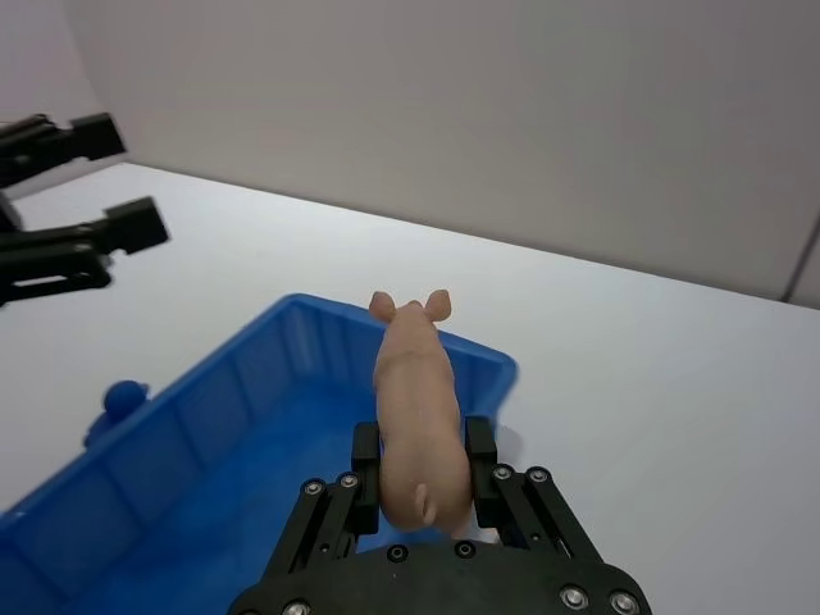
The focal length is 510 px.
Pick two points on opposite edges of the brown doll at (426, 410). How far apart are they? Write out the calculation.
Physical size ~ 2.6 cm
Endpoints: (378, 414), (457, 409)
Size in pixels = sqrt((457 - 378)**2 + (414 - 409)**2) = 79 px
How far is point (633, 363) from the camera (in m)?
0.387
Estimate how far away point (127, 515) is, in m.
0.278
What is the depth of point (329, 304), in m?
0.350
